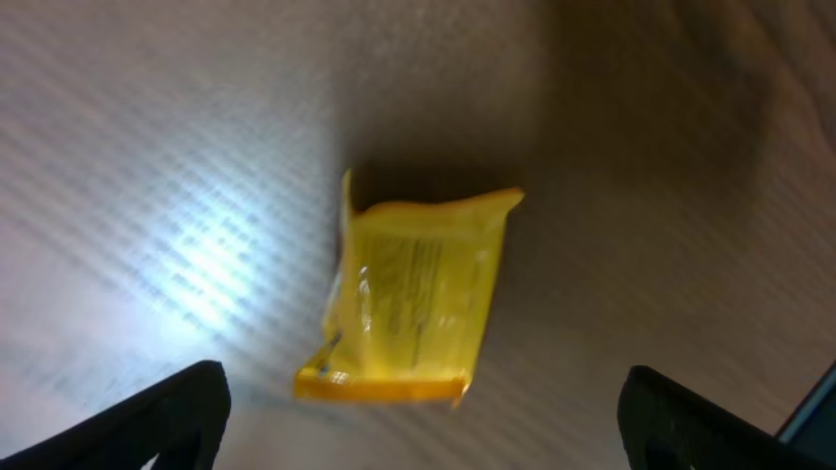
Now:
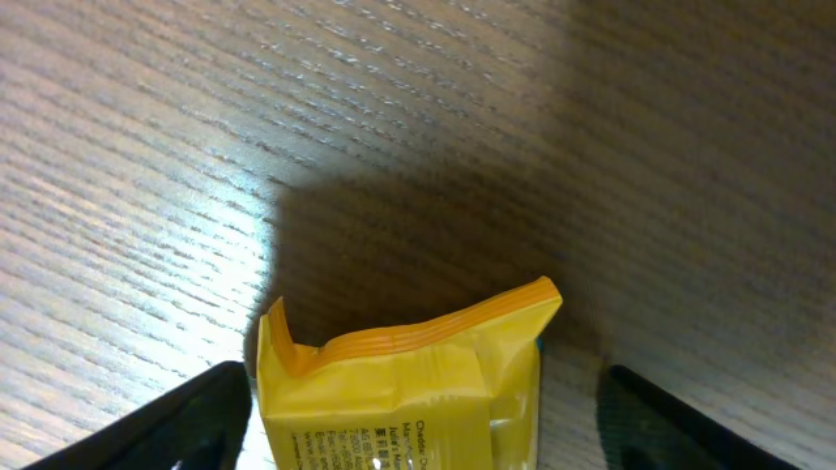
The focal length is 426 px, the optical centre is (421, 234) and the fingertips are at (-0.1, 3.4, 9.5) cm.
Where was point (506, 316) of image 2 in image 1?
[489, 203]
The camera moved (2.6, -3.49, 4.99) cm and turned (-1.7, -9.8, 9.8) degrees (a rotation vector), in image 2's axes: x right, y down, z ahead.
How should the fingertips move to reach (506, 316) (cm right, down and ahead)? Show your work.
Same point in image 1: (489, 203)
Lens distortion: small
Without the rotation = (489, 203) rotated by (1.7, 9.8, -9.8) degrees = (559, 171)
Shift in y = 171 - 316 = -145 px
Pixels from centre = 171 - 234 = -63 px
Depth = (focal length · move down - pixels from centre · move ahead) / shift = (426 · (-3.49) - (-63) · 4.99) / (-145) = (-1486.74 - (-314.37)) / (-145) = -1172.37 / (-145) = 8.1 cm
Right of the camera = (x - centre x) · depth / focal length = (506 - 421) · 8.1 / 426 = 1.6 cm
Down from the camera = (y - centre y) · depth / focal length = (316 - 234) · 8.1 / 426 = 1.6 cm
Offset = (right, down, depth) - fingertips = (1.6, 1.6, 8.1) - (-0.1, 3.4, 9.5) = (1.7, -1.8, -1.4) cm
Between the fingers? no
